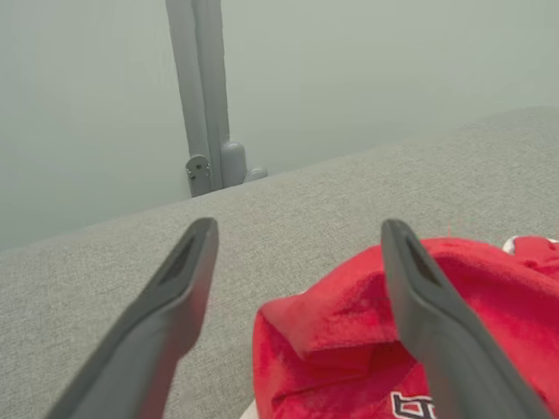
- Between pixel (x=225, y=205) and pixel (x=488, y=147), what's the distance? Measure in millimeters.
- 267 millimeters.
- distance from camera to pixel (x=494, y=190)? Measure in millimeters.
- 343 millimeters.
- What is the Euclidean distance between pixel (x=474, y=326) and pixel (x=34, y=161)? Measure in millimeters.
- 534 millimeters.
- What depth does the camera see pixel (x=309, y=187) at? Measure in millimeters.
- 344 millimeters.
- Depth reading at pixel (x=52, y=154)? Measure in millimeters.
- 494 millimeters.
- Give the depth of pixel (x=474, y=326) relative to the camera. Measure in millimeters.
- 73 millimeters.
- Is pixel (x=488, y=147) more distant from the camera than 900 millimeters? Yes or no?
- No.
